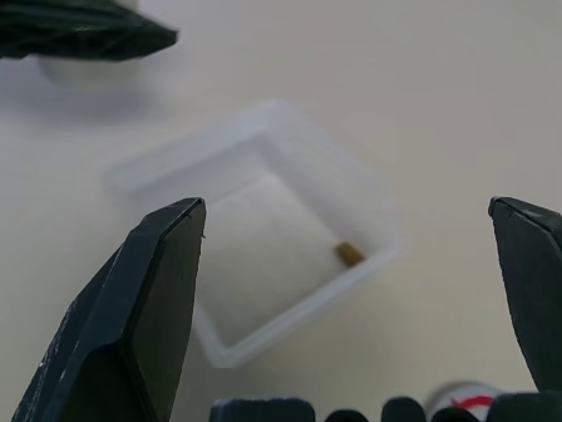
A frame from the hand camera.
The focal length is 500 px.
Distance, the medicine at (350, 253) to the surface at (518, 229)?
1: 105 millimetres
2: 292 millimetres
3: 208 millimetres
4: 148 millimetres
4
How far back from the lens is the medicine at (350, 253)?
1: 54 millimetres
2: 543 millimetres
3: 252 millimetres
4: 117 millimetres
3
How far is the surface at (87, 346) from me, looking through this camera?
1: 78 millimetres
2: 120 millimetres
1
